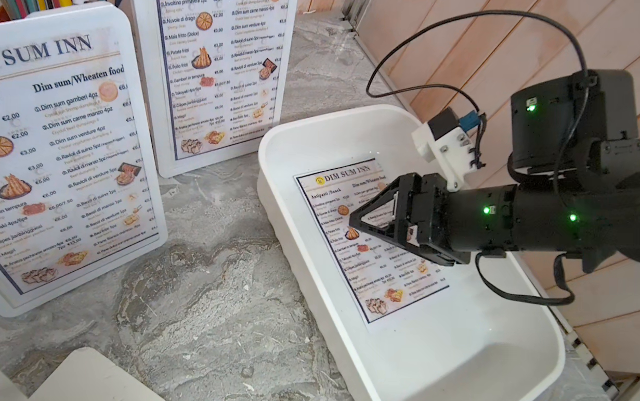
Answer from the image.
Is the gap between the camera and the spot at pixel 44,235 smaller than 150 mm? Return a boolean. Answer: false
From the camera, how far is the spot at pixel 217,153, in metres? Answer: 0.422 m
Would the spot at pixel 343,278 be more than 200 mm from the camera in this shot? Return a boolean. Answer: true
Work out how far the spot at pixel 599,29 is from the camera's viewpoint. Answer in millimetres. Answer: 500 mm
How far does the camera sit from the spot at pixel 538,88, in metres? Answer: 0.313 m
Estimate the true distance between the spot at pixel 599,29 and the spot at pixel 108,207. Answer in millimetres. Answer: 578 mm
